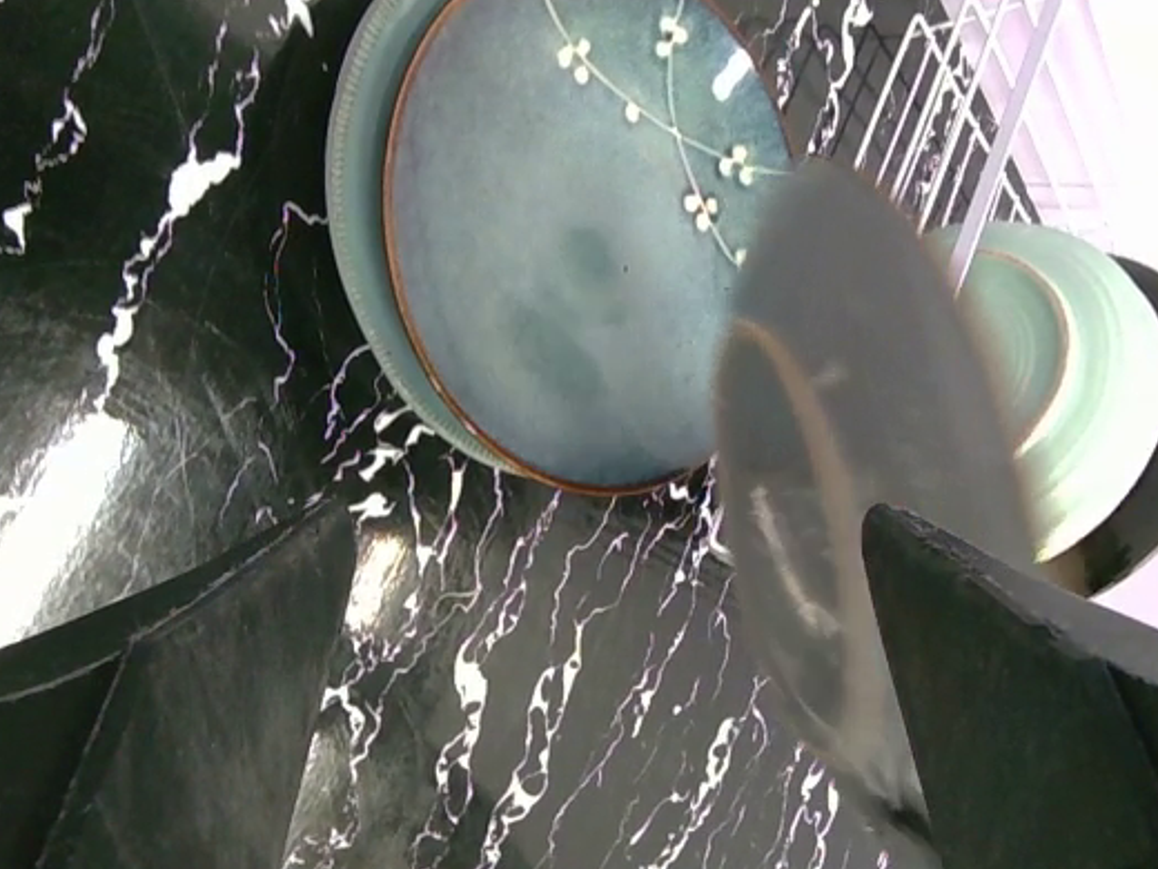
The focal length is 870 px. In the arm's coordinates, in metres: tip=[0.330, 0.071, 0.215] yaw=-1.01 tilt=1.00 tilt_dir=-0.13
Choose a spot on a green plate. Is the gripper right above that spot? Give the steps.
Green plate: at (1074, 337)
Where the gripper would land: (191, 387)
Offset right in the picture ≈ 0.321 m
Offset up in the picture ≈ 0.012 m
Picture right, in the arm's axes = (cos(yaw), sin(yaw)) = (cos(-1.01), sin(-1.01)) = (0.532, -0.847)
Picture up, in the arm's axes = (-sin(yaw), cos(yaw)) = (0.847, 0.532)
Move = offset right · picture right + offset up · picture up = 0.321 · (0.532, -0.847) + 0.012 · (0.847, 0.532) = (0.181, -0.266) m
Goal = tip + move = (0.330, 0.071) + (0.181, -0.266) = (0.511, -0.195) m
Distance to move = √(0.181² + (-0.266)²) = 0.322 m
Lined up (within 0.02 m)? 0.322 ≥ 0.02, so no
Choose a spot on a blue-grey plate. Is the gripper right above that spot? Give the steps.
Blue-grey plate: at (589, 150)
Where the gripper would land: (191, 387)
Offset right in the picture ≈ 0.144 m
Offset up in the picture ≈ 0.088 m
Picture right, in the arm's axes = (cos(yaw), sin(yaw)) = (cos(-1.01), sin(-1.01)) = (0.532, -0.847)
Picture up, in the arm's axes = (-sin(yaw), cos(yaw)) = (0.847, 0.532)
Move = offset right · picture right + offset up · picture up = 0.144 · (0.532, -0.847) + 0.088 · (0.847, 0.532) = (0.151, -0.075) m
Goal = tip + move = (0.330, 0.071) + (0.151, -0.075) = (0.481, -0.004) m
Distance to move = √(0.151² + (-0.075)²) = 0.169 m
Lined up (within 0.02 m)? 0.169 ≥ 0.02, so no
